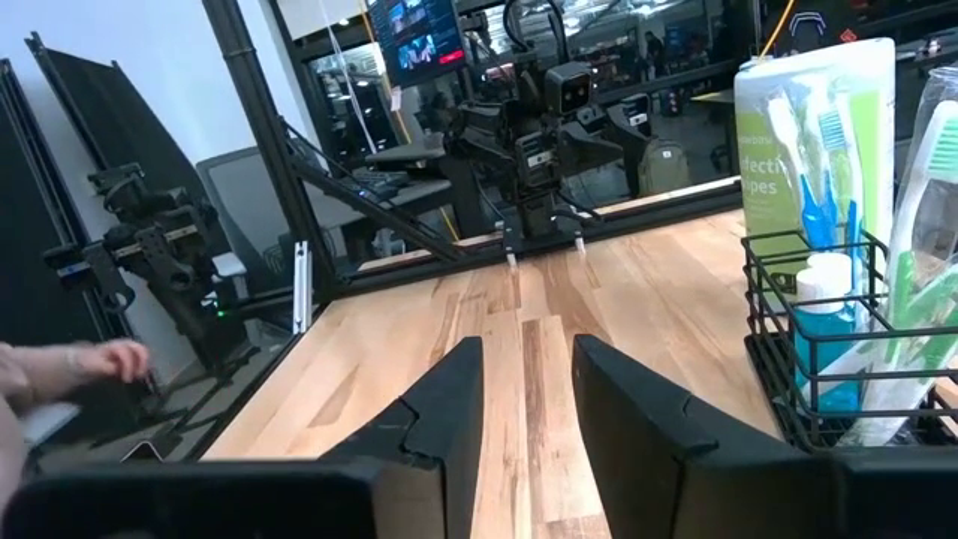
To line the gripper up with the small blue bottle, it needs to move 18.0 centimetres right.
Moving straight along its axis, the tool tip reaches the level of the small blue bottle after 14.9 centimetres.
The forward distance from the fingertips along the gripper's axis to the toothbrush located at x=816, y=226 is 21.9 centimetres.
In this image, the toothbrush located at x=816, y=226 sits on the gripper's right.
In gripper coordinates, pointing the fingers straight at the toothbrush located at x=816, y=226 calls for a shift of 21.0 centimetres right and 3.1 centimetres down.
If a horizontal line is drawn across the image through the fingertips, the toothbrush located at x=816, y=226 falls above it.
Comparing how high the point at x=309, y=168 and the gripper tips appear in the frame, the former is higher.
